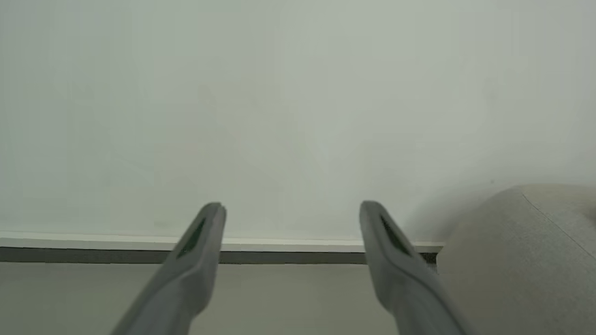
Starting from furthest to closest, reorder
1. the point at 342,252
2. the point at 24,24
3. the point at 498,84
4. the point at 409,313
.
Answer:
the point at 342,252 > the point at 498,84 > the point at 24,24 > the point at 409,313

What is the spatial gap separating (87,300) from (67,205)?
16.8 centimetres

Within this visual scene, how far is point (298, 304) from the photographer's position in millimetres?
645

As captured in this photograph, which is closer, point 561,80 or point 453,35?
point 453,35

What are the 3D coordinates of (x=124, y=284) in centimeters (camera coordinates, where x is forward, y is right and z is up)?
(58.2, -31.9, -21.6)

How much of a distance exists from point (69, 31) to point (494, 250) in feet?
2.306

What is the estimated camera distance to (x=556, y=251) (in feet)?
1.544

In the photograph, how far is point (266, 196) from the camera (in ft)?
2.037

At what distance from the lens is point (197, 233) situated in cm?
9.1

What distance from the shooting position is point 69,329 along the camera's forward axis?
491 mm

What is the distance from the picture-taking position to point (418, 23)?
507 mm

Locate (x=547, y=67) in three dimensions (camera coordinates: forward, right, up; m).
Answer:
(0.601, 0.446, 0.179)

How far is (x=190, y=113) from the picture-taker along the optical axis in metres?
0.499

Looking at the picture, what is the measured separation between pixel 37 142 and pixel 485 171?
82.5cm

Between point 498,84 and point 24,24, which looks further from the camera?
point 498,84

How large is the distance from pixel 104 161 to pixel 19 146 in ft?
0.385

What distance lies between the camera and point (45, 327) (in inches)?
18.98

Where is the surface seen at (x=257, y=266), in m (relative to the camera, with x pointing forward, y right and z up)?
(0.698, -0.086, -0.214)

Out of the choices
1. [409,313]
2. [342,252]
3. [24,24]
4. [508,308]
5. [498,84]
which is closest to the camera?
[409,313]

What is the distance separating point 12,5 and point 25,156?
21.5 cm

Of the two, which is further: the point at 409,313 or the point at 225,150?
the point at 225,150

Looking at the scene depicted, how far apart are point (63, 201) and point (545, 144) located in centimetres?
93.6

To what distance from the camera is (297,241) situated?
69.8cm
